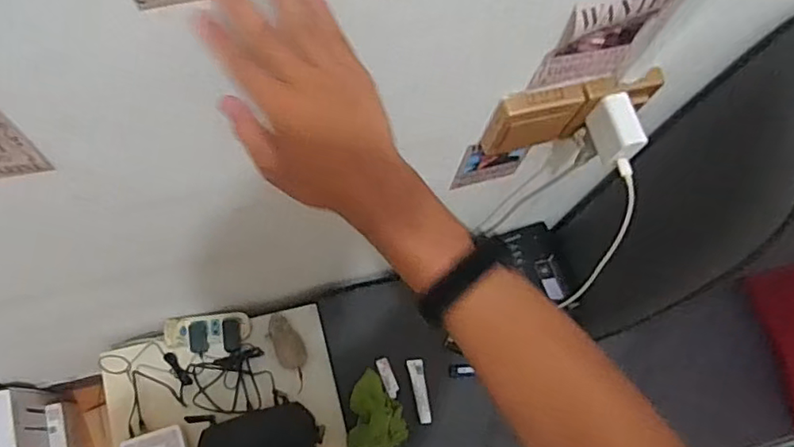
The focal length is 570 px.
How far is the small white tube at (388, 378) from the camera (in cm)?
111.0
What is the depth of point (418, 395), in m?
1.09
